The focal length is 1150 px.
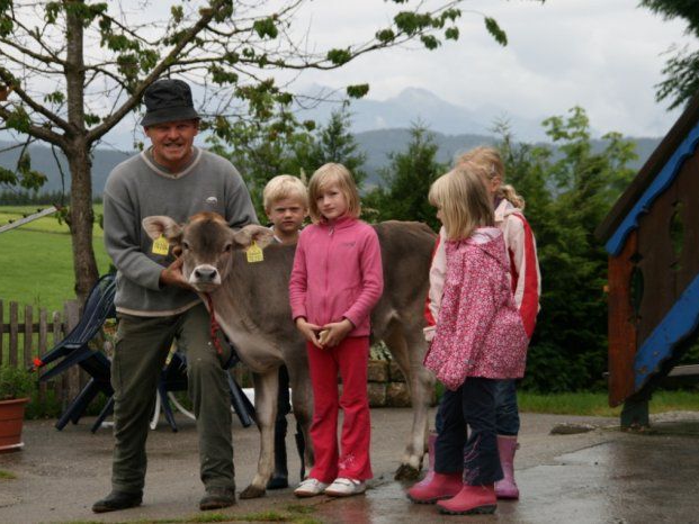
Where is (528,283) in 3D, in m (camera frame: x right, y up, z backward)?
(1.01, -0.12, -6.46)

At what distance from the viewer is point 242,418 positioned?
11527 millimetres

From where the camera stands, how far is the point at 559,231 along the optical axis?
623 inches

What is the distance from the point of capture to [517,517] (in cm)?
582

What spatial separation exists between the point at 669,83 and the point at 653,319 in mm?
15870

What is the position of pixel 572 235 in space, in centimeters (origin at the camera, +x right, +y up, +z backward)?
(308, 37, -1588)

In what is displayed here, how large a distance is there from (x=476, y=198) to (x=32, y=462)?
5.23 m

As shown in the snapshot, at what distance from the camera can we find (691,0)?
2221 cm

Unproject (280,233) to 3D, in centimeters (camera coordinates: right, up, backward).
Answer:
(-45, 19, -746)

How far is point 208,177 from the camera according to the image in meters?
6.75

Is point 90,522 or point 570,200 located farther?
point 570,200

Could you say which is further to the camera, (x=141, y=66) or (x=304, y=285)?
(x=141, y=66)

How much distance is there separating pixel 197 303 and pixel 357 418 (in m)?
1.15

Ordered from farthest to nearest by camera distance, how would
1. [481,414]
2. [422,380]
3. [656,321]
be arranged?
[656,321]
[422,380]
[481,414]

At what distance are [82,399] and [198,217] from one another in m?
5.98

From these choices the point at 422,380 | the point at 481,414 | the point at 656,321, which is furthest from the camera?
the point at 656,321

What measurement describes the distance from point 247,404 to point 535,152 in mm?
23813

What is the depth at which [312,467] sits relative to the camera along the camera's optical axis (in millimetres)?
6888

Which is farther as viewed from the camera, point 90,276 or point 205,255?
point 90,276

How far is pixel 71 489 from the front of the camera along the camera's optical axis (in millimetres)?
7985

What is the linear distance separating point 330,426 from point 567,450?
233 centimetres

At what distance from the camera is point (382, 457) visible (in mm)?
8910

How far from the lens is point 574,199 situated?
16.9m
